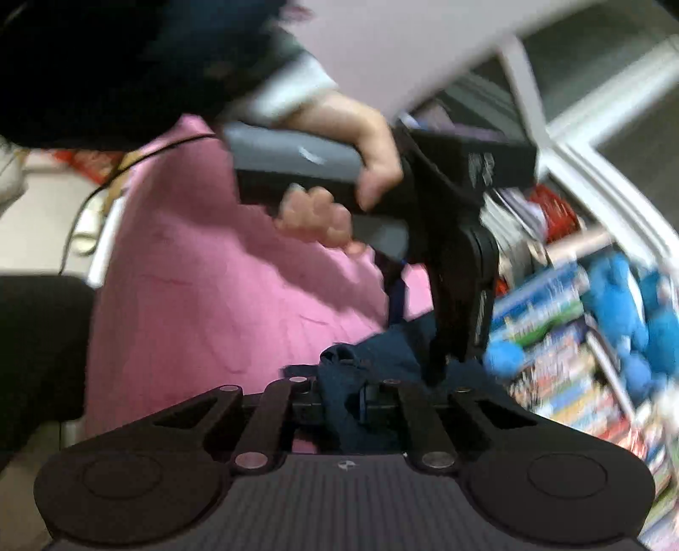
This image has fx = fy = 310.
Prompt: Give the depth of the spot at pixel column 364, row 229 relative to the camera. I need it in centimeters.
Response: The spot at pixel column 364, row 229 sits about 17.5 cm away.

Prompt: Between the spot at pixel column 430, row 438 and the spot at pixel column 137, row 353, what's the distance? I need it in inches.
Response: Roughly 4.2 in.

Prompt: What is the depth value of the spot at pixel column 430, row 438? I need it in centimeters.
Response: The camera is 6.4 cm from the spot at pixel column 430, row 438.

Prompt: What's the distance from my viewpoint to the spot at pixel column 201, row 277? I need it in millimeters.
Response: Approximately 153 mm.

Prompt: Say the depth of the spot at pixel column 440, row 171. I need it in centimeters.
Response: I'd say 15.7 cm.

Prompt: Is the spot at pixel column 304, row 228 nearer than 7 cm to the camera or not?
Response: no

